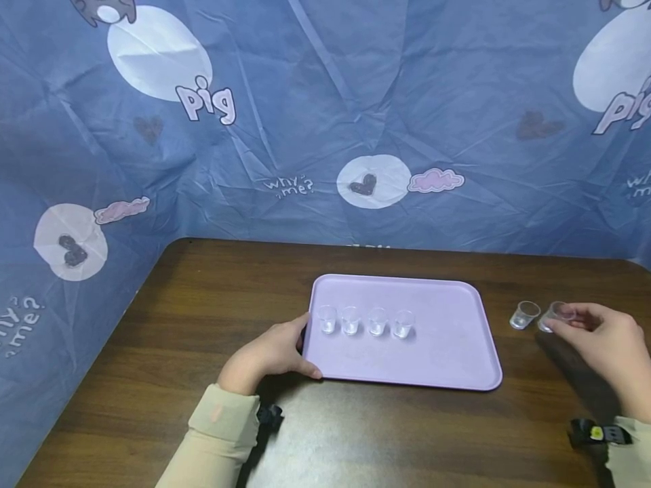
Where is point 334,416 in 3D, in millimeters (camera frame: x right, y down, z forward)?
(13, 272, 483)

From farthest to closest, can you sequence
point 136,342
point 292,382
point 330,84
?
point 136,342
point 292,382
point 330,84

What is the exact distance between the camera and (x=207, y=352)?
56.7 centimetres

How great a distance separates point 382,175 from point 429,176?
7.9 cm

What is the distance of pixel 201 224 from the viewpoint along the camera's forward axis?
72.2cm

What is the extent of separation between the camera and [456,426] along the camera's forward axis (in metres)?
0.477

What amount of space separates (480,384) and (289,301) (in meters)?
0.344

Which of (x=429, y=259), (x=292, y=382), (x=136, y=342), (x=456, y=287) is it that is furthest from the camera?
(x=429, y=259)

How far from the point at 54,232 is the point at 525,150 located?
68.0 cm

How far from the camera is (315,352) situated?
0.552 meters

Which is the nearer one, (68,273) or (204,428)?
(204,428)

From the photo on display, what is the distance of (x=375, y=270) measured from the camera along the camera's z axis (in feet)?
2.315

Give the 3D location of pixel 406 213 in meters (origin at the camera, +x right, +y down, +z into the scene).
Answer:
(0.151, -0.063, 0.642)

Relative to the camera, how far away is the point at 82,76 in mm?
420

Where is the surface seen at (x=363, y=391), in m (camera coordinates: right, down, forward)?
(0.057, 0.246, 0.512)

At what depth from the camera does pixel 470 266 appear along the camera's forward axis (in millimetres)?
716

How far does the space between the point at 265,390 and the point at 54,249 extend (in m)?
0.365

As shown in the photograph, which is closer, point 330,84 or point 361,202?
point 330,84

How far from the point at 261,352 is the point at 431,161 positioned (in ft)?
1.344

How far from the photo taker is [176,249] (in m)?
0.743

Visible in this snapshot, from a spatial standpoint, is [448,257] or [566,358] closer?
[566,358]

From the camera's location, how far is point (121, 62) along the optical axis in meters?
0.477

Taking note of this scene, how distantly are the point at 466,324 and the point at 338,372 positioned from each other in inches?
9.35
